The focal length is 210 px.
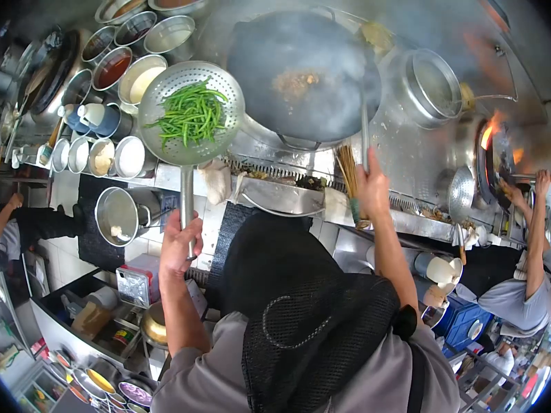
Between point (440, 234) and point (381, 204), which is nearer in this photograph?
point (381, 204)

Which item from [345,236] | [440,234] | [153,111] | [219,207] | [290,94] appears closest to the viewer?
[153,111]

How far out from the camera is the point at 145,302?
1040 millimetres

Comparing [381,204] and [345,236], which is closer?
[381,204]

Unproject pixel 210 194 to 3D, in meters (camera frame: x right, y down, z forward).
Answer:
(-0.180, -0.033, 0.573)

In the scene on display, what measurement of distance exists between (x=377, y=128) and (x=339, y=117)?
11.34 inches

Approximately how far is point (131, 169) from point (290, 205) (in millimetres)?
486

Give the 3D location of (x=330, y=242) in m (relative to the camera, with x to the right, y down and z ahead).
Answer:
(0.366, 0.239, 1.367)

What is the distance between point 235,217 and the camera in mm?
1396

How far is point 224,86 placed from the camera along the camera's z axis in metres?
0.42

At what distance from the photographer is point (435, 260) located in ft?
1.98

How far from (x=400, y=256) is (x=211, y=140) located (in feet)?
1.59

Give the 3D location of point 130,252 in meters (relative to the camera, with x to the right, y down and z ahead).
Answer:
(-1.116, 0.357, 1.326)

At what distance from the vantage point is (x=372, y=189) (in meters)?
0.41

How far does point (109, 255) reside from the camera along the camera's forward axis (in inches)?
51.64

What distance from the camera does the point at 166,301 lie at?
0.34m

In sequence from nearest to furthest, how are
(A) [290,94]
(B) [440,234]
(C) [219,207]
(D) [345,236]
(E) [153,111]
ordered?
(E) [153,111] < (A) [290,94] < (B) [440,234] < (D) [345,236] < (C) [219,207]

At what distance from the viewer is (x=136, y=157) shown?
51.0 cm

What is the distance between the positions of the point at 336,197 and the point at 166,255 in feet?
1.65

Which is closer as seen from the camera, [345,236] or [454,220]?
[454,220]

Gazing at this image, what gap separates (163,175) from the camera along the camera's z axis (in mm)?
585

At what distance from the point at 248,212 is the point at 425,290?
1.12 m

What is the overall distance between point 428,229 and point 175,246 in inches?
35.74
